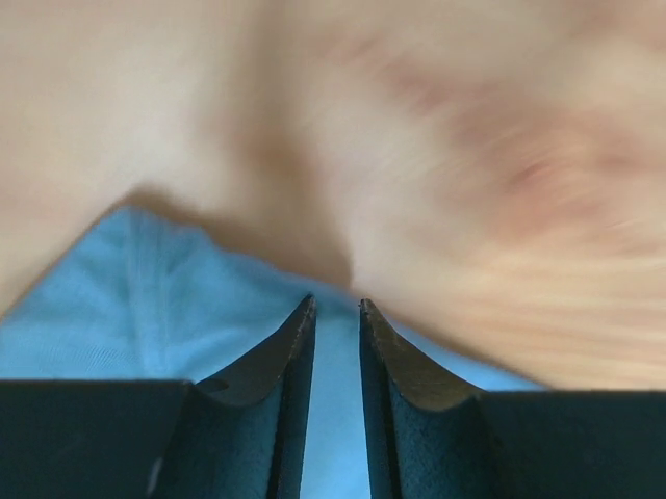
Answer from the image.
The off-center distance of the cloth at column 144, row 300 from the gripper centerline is 0.068 m left.
